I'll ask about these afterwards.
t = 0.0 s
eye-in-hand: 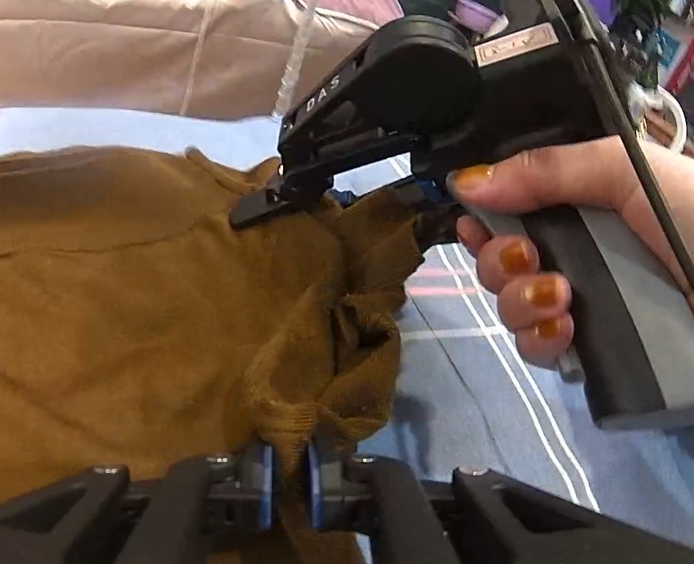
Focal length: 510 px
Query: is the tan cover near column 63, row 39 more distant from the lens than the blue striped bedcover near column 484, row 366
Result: yes
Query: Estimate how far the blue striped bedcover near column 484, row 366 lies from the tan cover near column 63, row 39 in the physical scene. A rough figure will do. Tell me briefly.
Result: I'd say 0.89 m.
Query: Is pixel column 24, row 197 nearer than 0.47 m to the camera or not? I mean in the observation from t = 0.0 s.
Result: yes
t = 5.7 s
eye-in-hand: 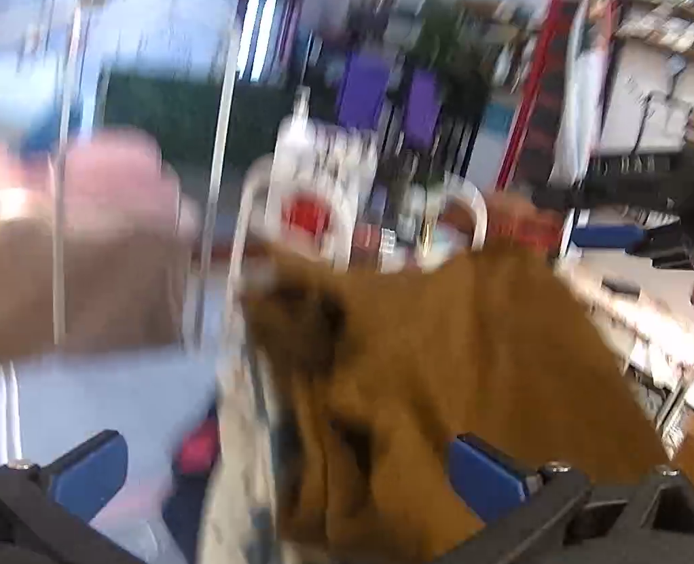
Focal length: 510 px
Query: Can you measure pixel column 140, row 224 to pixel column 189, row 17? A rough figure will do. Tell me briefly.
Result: It's about 2.65 m.
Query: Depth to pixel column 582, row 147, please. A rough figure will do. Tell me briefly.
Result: It's 2.54 m away.
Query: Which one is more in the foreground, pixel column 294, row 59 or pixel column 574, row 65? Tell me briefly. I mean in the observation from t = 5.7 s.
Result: It's pixel column 574, row 65.
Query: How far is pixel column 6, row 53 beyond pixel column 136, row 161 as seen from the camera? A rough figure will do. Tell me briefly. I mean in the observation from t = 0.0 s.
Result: Pixel column 6, row 53 is farther by 0.47 m.
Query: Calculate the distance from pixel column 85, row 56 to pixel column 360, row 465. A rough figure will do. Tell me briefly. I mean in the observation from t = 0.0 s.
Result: Straight line: 0.93 m.
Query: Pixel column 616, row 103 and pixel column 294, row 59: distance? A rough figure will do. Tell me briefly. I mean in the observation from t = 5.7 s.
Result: Roughly 2.27 m in a straight line.
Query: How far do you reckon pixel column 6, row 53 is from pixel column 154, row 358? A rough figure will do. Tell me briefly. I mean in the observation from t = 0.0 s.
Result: It comes to 0.88 m.
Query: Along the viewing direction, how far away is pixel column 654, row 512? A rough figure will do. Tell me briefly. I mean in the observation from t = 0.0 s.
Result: 0.21 m.
